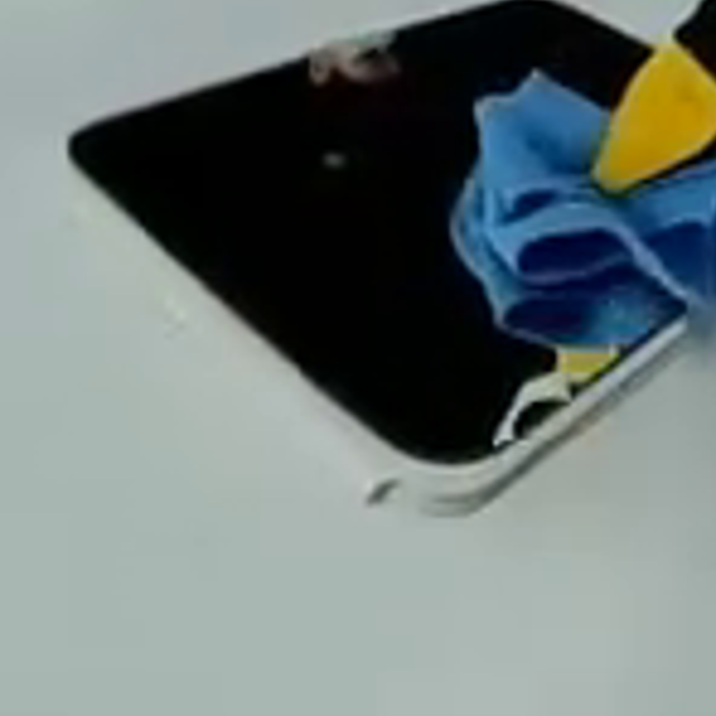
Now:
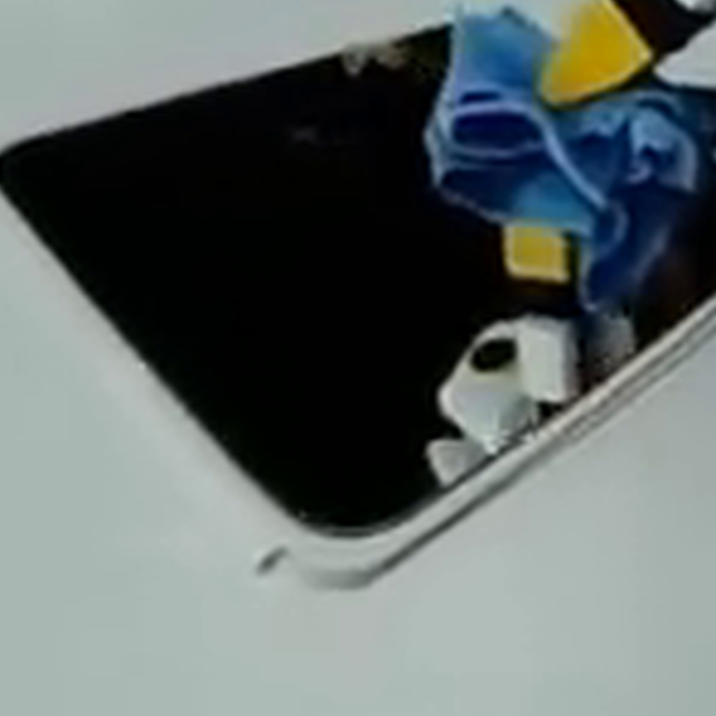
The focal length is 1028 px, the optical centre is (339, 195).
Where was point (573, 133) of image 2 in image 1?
moved
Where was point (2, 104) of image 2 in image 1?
[58, 94]
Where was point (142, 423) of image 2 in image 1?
[226, 375]
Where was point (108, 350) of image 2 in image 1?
[186, 310]
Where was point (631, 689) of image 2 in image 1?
out of view
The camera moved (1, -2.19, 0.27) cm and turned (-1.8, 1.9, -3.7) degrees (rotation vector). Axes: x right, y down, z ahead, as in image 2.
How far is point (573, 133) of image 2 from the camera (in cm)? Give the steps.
Match in image 1: it moved, so can't triangulate
Depth ≈ 33.1 cm
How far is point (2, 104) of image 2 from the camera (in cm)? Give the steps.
Match in image 1: (58, 94)
Lens distortion: too large to triangulate
Depth ≈ 34.7 cm
